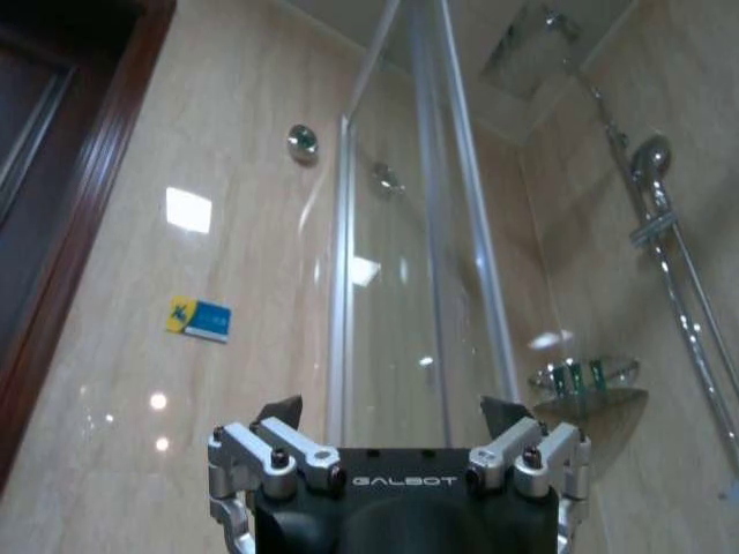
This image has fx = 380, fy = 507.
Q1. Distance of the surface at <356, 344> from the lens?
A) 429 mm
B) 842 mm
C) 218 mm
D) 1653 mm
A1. B) 842 mm

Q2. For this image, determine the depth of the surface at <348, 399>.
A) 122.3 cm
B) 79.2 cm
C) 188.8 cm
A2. B) 79.2 cm

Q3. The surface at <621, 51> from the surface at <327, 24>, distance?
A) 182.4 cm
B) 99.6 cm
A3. B) 99.6 cm

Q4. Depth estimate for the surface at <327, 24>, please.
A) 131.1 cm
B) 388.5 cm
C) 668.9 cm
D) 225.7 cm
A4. A) 131.1 cm

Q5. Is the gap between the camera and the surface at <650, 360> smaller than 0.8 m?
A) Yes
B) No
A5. B) No

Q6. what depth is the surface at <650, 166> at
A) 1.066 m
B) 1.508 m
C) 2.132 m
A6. A) 1.066 m

